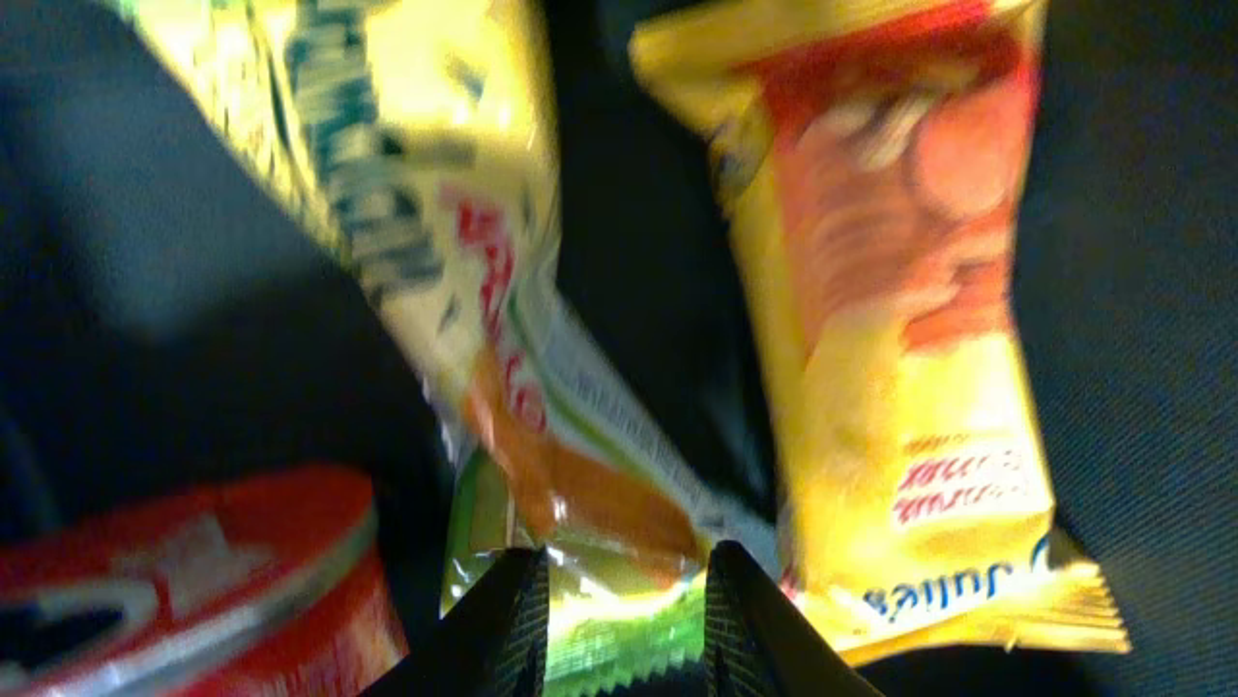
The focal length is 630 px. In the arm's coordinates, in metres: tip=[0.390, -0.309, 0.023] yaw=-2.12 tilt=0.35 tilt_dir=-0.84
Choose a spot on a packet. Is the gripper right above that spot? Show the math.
Packet: pixel (857, 99)
Where the gripper would land: (617, 572)
Gap right in the picture ≈ 0.033 m
Gap up in the picture ≈ 0.071 m
Picture right, in the arm's axes = (cos(yaw), sin(yaw)) = (cos(-2.12), sin(-2.12)) = (-0.522, -0.853)
Picture up, in the arm's axes = (-sin(yaw), cos(yaw)) = (0.853, -0.522)
Move = gap right * picture right + gap up * picture up = 0.033 * (-0.522, -0.853) + 0.071 * (0.853, -0.522) = (0.043, -0.065) m
Goal = tip + move = (0.390, -0.309) + (0.043, -0.065) = (0.433, -0.374) m
Distance to move = sqrt(0.043^2 + (-0.065)^2) = 0.078 m
Lined up (within 0.02 m)? 0.078 >= 0.02, so no
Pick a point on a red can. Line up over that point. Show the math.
Red can: pixel (229, 599)
Where the gripper would land: (617, 572)
Gap right in the picture ≈ -0.047 m
Gap up in the picture ≈ 0.008 m (measured parallel to the ground, though from here the point appears below the landing spot)
Picture right, in the arm's axes = (cos(yaw), sin(yaw)) = (cos(-2.12), sin(-2.12)) = (-0.522, -0.853)
Picture up, in the arm's axes = (-sin(yaw), cos(yaw)) = (0.853, -0.522)
Move = gap right * picture right + gap up * picture up = -0.047 * (-0.522, -0.853) + 0.008 * (0.853, -0.522) = (0.031, 0.036) m
Goal = tip + move = (0.390, -0.309) + (0.031, 0.036) = (0.421, -0.273) m
Distance to move = sqrt(0.031^2 + 0.036^2) = 0.048 m
Lined up to begin with (within 0.02 m)? 0.048 >= 0.02, so no
